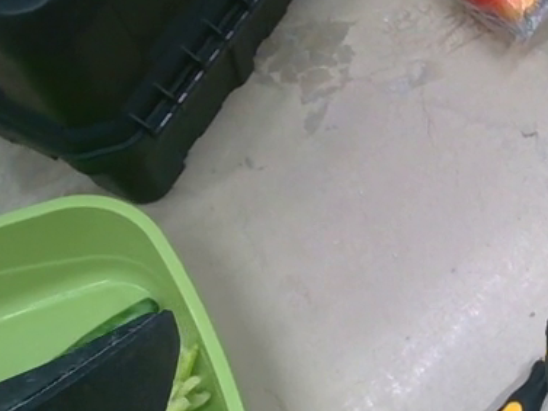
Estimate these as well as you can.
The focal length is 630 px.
[INFO] measured depth of point (12, 366): 461 mm
[INFO] point (460, 256) camera range: 456 mm
[INFO] measured depth of point (188, 177): 510 mm
[INFO] viewer distance to point (74, 251): 458 mm
[INFO] point (117, 37) distance from lens: 365 mm
[INFO] lens-to-point (218, 2) distance: 423 mm
